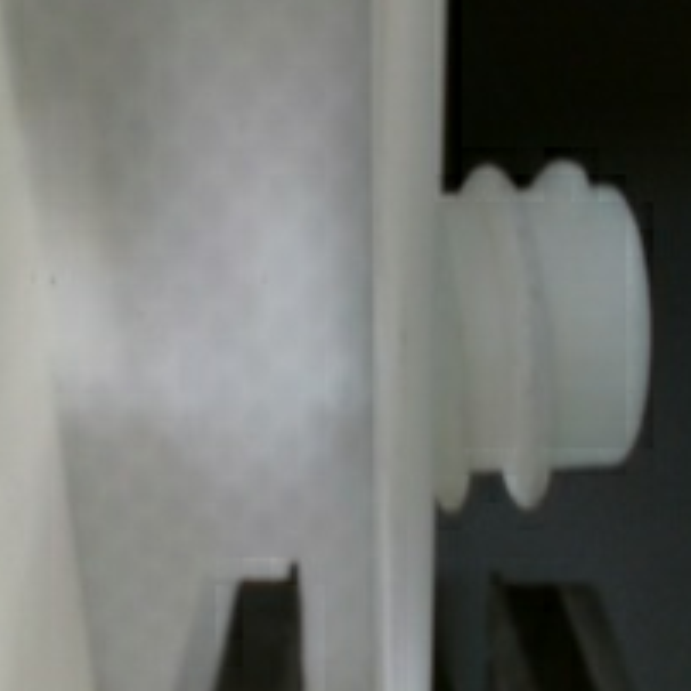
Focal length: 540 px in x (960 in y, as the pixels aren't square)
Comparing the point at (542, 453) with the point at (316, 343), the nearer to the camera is the point at (542, 453).
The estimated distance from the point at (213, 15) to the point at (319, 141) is 0.8 in.
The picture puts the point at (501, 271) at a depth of 2.4 in.
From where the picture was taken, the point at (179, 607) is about 4.4 in away.
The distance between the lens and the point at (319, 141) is 3.6 in.
